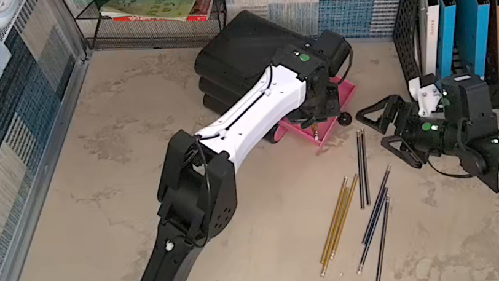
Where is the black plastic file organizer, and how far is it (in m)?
(457, 11), 0.872 m
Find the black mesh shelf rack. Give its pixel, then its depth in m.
(179, 4), 1.038 m
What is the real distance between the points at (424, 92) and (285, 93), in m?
0.28
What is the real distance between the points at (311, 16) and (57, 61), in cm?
65.0
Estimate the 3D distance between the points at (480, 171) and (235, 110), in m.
0.34
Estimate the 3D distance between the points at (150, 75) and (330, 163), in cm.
50.7
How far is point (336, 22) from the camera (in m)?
1.23
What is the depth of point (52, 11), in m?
1.13
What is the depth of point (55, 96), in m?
1.15
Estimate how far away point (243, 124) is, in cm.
62.3
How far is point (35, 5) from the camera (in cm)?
106.6
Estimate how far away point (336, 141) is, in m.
1.04
